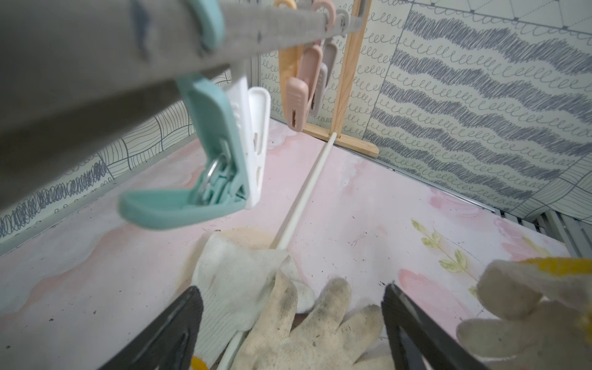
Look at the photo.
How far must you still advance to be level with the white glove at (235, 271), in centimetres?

About 10.3 centimetres along the axis.

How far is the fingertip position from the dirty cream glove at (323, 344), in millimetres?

Looks like 160 millimetres.

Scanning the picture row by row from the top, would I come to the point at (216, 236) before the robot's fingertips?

Yes.

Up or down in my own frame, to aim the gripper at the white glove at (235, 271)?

It's down in the gripper's frame.

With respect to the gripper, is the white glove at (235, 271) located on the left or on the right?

Looks like left.

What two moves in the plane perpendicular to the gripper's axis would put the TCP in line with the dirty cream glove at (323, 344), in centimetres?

It's 3.2 centimetres right and 14.7 centimetres down.

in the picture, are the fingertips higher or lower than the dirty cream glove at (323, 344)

The fingertips are higher in the picture.

